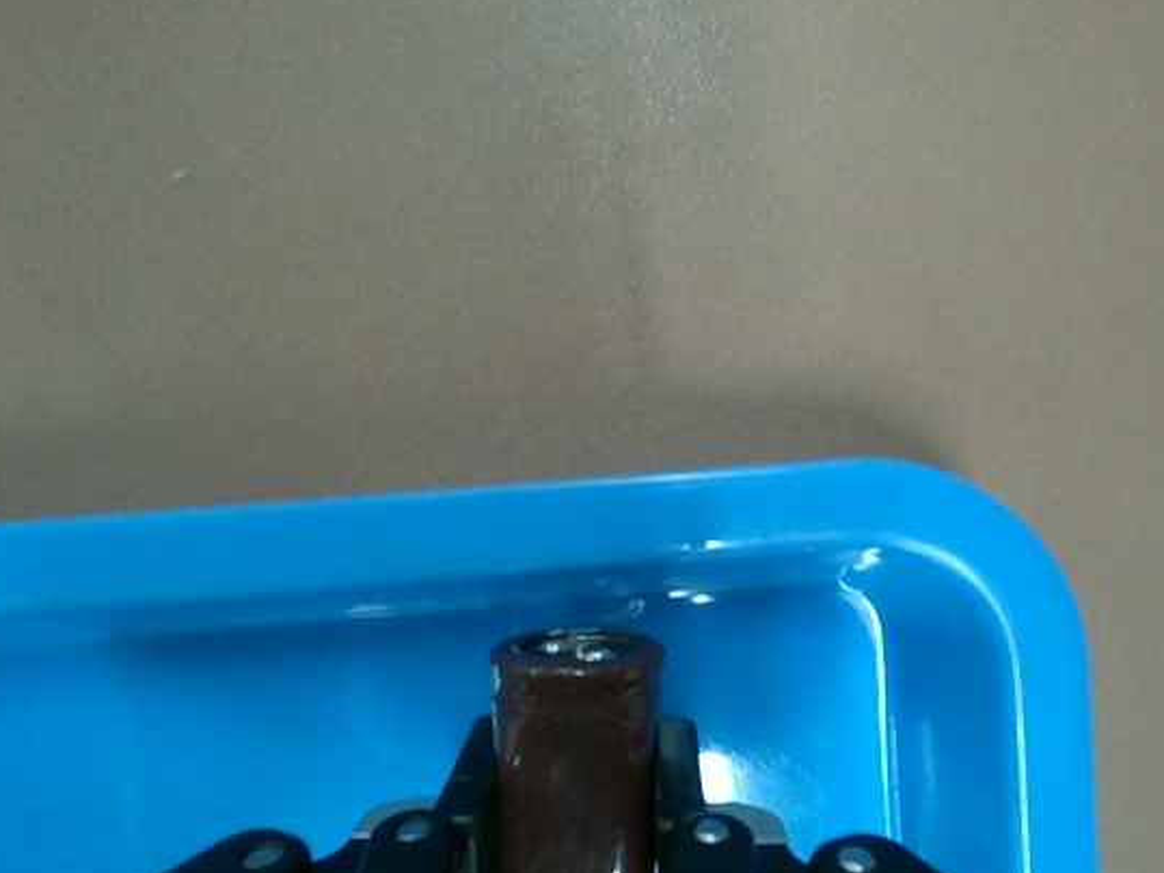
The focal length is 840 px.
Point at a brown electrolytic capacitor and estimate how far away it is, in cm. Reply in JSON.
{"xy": [573, 688], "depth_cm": 13.0}
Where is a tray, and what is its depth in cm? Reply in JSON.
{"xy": [169, 681], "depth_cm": 15.5}
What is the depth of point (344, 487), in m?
0.158
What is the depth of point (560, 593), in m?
0.150
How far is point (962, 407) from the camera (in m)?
0.163
